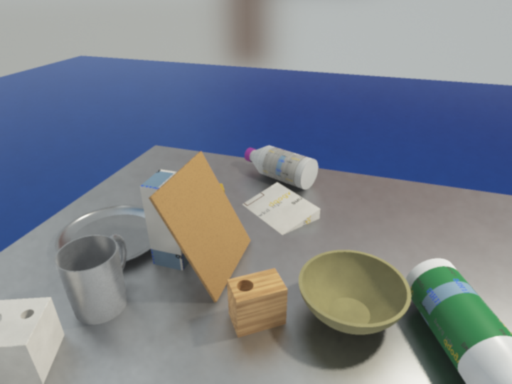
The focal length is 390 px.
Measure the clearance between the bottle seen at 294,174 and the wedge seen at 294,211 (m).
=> 0.019
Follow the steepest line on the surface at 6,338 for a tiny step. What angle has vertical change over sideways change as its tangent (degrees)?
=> 0
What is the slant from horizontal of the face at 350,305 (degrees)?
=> 0
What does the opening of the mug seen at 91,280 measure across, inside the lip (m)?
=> 0.069
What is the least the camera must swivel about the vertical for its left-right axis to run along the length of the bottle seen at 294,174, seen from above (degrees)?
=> 39
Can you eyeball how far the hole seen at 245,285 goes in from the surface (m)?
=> 0.016
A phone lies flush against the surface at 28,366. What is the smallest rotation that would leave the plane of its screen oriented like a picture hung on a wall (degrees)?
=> 0
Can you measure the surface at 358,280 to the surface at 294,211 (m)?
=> 0.200
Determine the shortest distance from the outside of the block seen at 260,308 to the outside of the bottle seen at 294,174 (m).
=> 0.294
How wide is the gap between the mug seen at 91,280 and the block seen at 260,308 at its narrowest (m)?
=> 0.137
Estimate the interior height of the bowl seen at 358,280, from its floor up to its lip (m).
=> 0.049
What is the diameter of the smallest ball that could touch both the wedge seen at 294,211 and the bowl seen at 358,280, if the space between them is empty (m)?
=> 0.132
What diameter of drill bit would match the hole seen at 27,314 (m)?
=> 0.014
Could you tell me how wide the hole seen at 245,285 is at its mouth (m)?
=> 0.020
